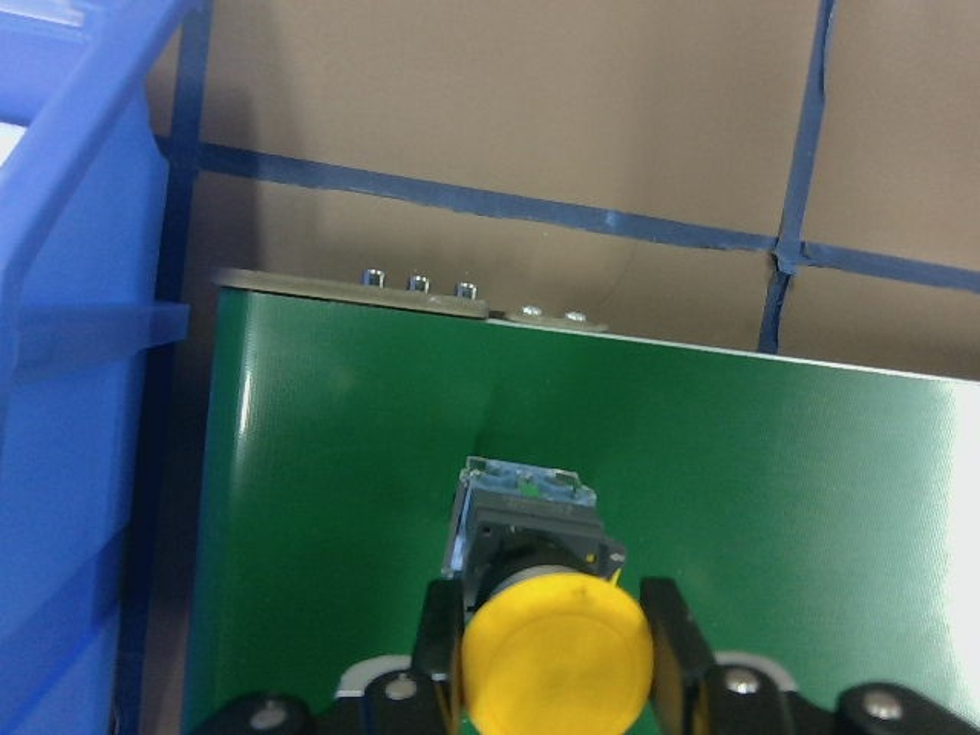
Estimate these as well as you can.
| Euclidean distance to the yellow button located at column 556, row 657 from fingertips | 3.4 cm |
